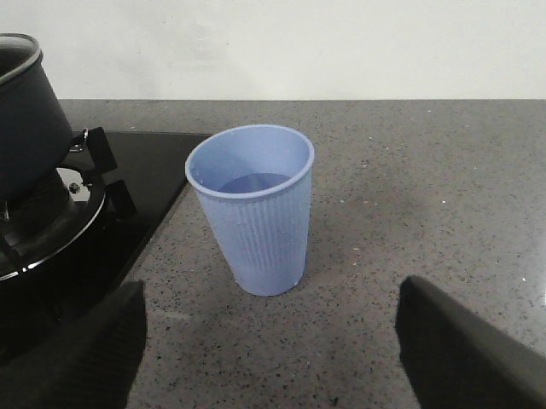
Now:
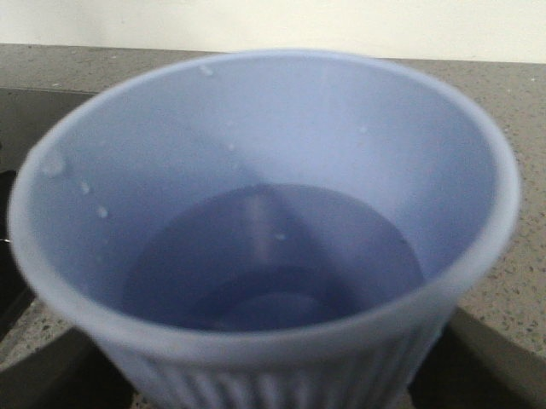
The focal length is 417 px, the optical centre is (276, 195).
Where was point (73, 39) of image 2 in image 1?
[137, 95]
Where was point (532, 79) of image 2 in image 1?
[430, 111]
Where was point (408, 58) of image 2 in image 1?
[356, 99]
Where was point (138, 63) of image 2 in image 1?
[182, 110]
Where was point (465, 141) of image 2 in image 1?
[310, 155]
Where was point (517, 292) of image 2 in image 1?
[382, 225]
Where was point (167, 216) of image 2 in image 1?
[218, 187]
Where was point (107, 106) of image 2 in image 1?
[202, 149]
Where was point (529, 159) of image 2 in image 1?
[411, 161]
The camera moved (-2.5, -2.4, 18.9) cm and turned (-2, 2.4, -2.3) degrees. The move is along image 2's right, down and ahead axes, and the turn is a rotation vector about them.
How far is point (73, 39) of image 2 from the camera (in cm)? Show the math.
Same point in image 1: (137, 95)
Lens distortion: small
Without the rotation = (137, 95) rotated by (2, -2.4, 2.3) degrees = (120, 72)
Disparity in x = 120 - 73 = 47 px
Pixels from centre = 120 - 276 = -156 px
Depth = (focal length * move right - pixels from centre * move ahead) / disparity = (417 * (-2.5) - (-156) * 18.9) / 47 = (-1042.5 - (-2948.4)) / 47 = 1905.9 / 47 = 40.6 cm
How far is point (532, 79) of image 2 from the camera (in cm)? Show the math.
Same point in image 1: (430, 111)
Lens distortion: small
Without the rotation = (430, 111) rotated by (2, -2.4, 2.3) degrees = (415, 103)
Disparity in x = 415 - 532 = -117 px
Pixels from centre = 415 - 276 = 139 px
Depth = (focal length * move right - pixels from centre * move ahead) / disparity = (417 * (-2.5) - 139 * 18.9) / (-117) = (-1042.5 - 2627.1) / (-117) = -3669.6 / (-117) = 31.4 cm
